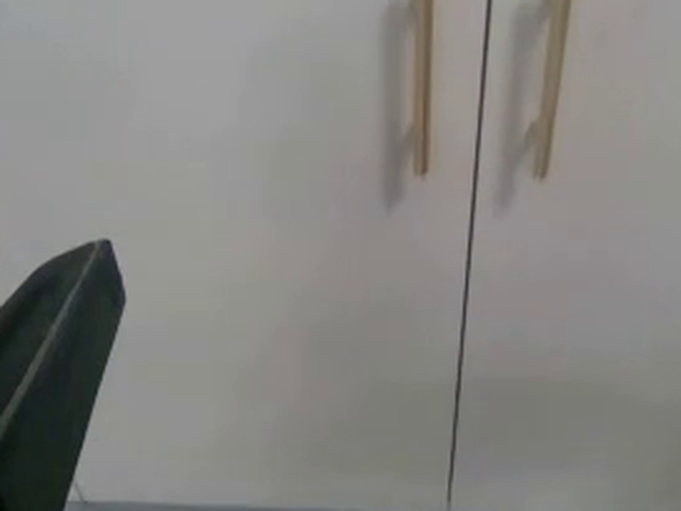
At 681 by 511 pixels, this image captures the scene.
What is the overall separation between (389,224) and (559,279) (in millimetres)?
143

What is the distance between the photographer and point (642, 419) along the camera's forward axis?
72.6 cm

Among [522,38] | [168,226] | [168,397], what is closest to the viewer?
[522,38]

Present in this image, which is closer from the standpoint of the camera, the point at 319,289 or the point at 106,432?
the point at 319,289

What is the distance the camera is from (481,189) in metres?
0.580

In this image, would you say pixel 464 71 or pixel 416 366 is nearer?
pixel 464 71

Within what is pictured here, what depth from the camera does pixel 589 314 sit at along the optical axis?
64.8 cm

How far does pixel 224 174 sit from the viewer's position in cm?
58.8

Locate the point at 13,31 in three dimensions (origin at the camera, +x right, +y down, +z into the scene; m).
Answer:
(-0.211, -0.143, 0.531)

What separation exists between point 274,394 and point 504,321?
0.223 metres

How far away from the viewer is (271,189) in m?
0.593

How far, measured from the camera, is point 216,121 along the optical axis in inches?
22.06

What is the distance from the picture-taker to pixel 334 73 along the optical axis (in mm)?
533

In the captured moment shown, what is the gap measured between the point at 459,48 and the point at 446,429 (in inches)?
15.14

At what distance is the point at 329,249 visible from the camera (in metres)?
0.625

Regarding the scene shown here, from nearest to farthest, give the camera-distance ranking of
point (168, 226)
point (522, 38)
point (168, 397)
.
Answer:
point (522, 38)
point (168, 226)
point (168, 397)

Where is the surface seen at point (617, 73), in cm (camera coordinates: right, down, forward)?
(17.6, -11.5, 51.5)

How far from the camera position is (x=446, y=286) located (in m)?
0.643

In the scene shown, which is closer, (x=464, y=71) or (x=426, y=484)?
(x=464, y=71)

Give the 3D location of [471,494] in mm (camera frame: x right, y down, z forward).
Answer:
(136, 250, 822)

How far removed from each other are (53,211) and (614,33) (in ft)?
1.375

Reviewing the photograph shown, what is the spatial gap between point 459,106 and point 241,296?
0.793 feet

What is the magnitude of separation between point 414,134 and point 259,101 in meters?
0.107
